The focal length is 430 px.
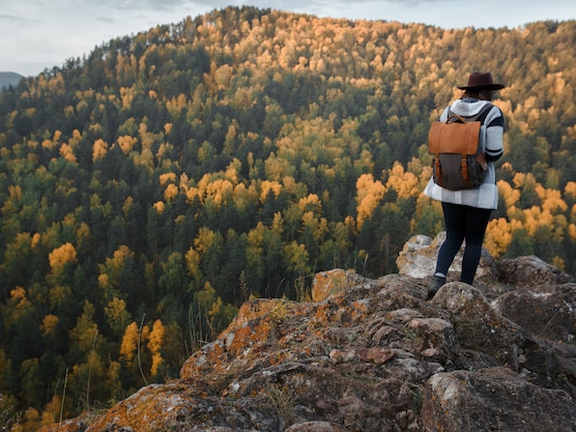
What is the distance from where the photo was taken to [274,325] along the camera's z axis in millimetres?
4099

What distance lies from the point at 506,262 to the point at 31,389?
60566 mm

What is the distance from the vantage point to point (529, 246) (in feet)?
258

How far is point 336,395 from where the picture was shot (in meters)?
2.78

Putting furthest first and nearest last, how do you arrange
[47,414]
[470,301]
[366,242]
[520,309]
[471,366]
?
[366,242]
[47,414]
[520,309]
[470,301]
[471,366]

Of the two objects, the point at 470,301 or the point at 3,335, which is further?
the point at 3,335

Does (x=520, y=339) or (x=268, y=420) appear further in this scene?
(x=520, y=339)

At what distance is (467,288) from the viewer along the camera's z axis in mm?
3928

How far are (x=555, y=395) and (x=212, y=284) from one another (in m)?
73.2

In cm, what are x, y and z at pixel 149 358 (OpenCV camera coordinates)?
(-1775, 1838, 5574)

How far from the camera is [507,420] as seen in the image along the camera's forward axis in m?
2.29

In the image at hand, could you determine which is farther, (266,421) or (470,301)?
(470,301)

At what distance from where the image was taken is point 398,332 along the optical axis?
337 centimetres

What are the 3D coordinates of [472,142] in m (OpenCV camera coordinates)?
(1.68, -0.67, 3.90)

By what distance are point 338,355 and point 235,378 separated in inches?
29.7

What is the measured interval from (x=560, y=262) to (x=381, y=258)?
31133mm

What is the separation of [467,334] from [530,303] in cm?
171

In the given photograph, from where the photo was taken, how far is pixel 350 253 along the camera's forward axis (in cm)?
7824

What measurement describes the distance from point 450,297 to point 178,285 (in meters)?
73.8

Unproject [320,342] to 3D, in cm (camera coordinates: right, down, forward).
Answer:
(26, 101, 343)

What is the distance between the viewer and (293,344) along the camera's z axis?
371 centimetres

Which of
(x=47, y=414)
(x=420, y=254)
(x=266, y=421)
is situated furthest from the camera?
(x=47, y=414)

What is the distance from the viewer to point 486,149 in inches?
158
